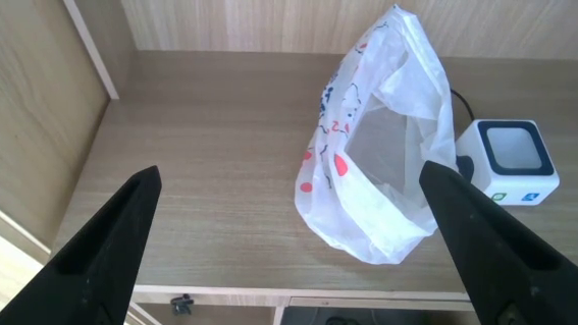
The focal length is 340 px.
(1) Teleop here, how wide is the bag near (x=379, y=153) so I can set the jaws? Round it.
Solution: About 20 centimeters, judging by the image.
